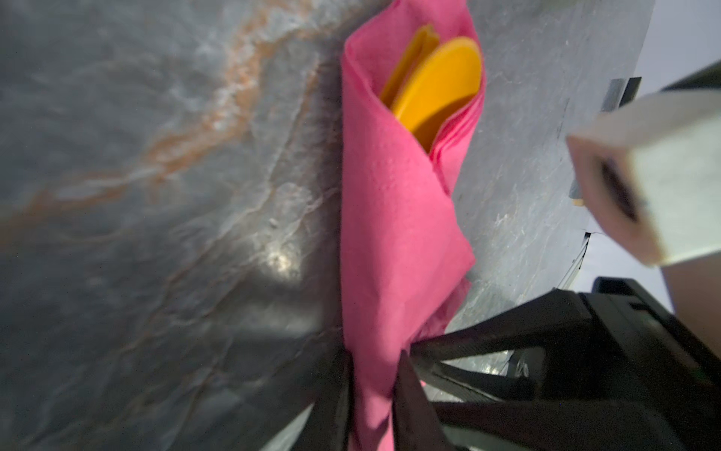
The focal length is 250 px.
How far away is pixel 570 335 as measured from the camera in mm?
99

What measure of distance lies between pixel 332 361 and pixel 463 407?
1.90 inches

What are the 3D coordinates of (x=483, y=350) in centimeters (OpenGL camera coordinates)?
(5.0, -5.1, -10.8)

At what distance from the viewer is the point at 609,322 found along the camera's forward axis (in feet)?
0.309

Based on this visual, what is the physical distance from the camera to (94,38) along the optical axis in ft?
0.128

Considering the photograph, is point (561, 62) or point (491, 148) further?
point (561, 62)

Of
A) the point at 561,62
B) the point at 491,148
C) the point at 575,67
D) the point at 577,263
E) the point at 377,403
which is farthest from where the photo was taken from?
the point at 577,263

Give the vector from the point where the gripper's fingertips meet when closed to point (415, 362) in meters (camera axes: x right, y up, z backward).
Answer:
(0.025, -0.013, -0.029)

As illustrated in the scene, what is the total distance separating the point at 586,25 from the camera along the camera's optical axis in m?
0.188

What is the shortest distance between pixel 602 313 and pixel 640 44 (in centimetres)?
48.6

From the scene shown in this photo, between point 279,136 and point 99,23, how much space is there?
1.24 inches

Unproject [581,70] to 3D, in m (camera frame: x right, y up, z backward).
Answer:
(0.176, 0.116, -0.207)

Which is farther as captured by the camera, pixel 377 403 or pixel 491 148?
pixel 491 148

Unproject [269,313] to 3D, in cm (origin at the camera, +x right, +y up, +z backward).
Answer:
(-2.7, -2.4, -7.1)

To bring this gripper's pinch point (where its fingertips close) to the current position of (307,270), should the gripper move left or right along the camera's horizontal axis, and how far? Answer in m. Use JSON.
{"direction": "left", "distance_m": 0.017}

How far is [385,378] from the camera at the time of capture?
0.078 meters

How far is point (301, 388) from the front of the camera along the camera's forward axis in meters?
0.087

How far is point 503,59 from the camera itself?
0.120 metres

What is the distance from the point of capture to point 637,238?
0.059 m

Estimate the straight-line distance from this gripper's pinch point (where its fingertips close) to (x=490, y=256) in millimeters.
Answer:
122

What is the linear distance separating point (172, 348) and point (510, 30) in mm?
168

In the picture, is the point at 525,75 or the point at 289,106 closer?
the point at 289,106

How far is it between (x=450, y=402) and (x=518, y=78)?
0.149 meters

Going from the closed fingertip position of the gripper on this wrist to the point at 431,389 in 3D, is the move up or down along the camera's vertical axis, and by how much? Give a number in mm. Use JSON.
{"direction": "down", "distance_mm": 46}

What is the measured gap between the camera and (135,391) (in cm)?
5.4

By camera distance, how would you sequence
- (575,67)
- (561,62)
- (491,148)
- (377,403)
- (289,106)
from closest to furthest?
(289,106) < (377,403) < (491,148) < (561,62) < (575,67)
